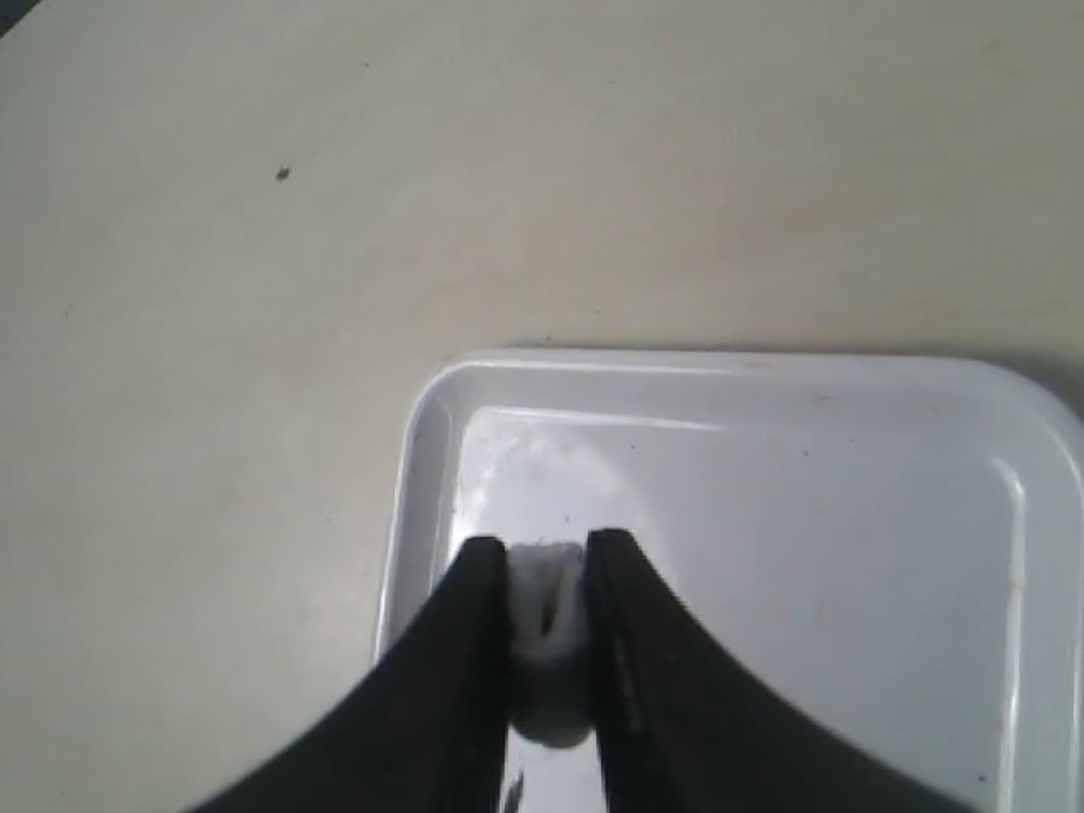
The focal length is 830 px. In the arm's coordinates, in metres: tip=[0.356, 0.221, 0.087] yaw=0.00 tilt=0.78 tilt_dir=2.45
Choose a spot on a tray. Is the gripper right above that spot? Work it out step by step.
Tray: at (864, 517)
Spot straight below the gripper: (798, 552)
Offset right in the picture ≈ 0.016 m
Offset up in the picture ≈ 0.010 m
Picture right, in the arm's axes = (cos(yaw), sin(yaw)) = (cos(0.00), sin(0.00)) = (1.000, 0.000)
Picture up, in the arm's axes = (-sin(yaw), cos(yaw)) = (0.000, 1.000)
Move = offset right × picture right + offset up × picture up = 0.016 × (1.000, 0.000) + 0.010 × (0.000, 1.000) = (0.016, 0.010) m
New position = tip + move = (0.356, 0.221) + (0.016, 0.010) = (0.372, 0.231) m
Length of the move = √(0.016² + 0.010²) = 0.019 m
Lined up (within 0.02 m)? 0.019 < 0.02, so yes
